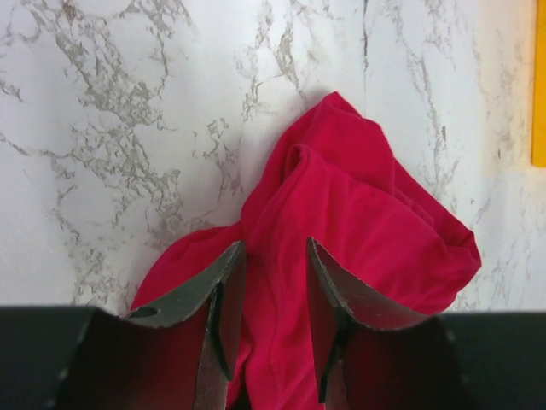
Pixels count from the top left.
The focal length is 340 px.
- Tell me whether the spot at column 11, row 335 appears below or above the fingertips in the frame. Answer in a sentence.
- In the frame, the spot at column 11, row 335 is below the fingertips.
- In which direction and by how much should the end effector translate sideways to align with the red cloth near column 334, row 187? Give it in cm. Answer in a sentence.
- To be in line with the red cloth near column 334, row 187, the fingertips should slide 3.3 centimetres to the right.
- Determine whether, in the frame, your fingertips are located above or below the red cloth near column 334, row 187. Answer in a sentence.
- In the frame, the fingertips are below the red cloth near column 334, row 187.
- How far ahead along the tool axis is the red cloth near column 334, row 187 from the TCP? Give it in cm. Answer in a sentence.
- Along the gripper's pointing direction, the red cloth near column 334, row 187 lies ahead of the fingertips by 4.4 centimetres.
